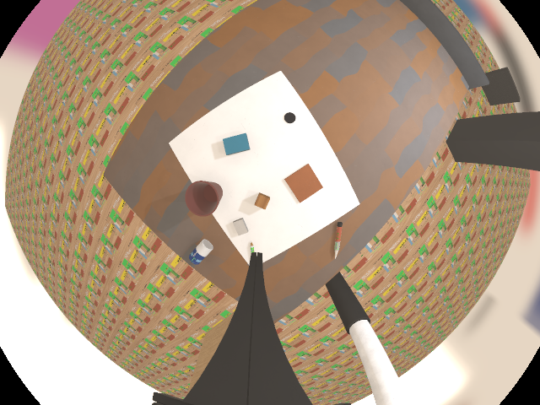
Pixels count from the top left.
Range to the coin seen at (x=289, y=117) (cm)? 39 cm
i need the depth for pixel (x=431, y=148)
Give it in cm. 40 cm
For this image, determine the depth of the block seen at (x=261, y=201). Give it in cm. 40 cm
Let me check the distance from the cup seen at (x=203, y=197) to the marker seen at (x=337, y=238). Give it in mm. 331 mm
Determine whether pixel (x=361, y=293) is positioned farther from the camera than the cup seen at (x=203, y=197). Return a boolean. true
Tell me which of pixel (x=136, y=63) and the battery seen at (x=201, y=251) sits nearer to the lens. the battery seen at (x=201, y=251)
